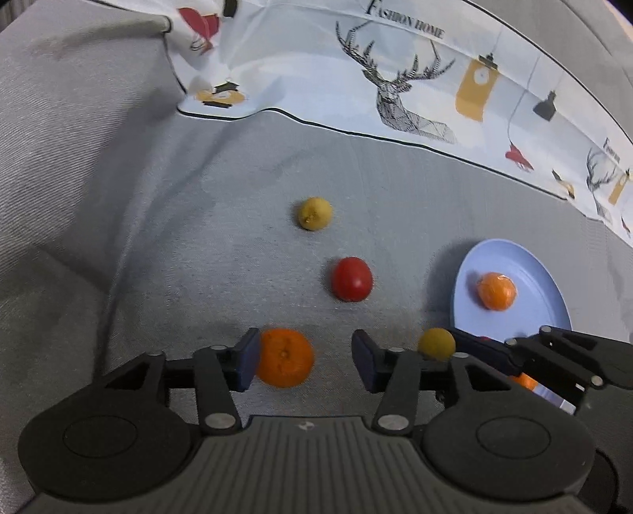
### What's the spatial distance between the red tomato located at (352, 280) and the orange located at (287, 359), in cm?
7.5 cm

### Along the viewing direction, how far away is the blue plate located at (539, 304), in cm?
26.7 cm

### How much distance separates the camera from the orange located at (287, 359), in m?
0.169 m

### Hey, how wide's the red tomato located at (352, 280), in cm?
3.0 cm

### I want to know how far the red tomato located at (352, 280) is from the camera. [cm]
20.9 cm

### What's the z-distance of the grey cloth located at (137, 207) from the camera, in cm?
22.0 cm

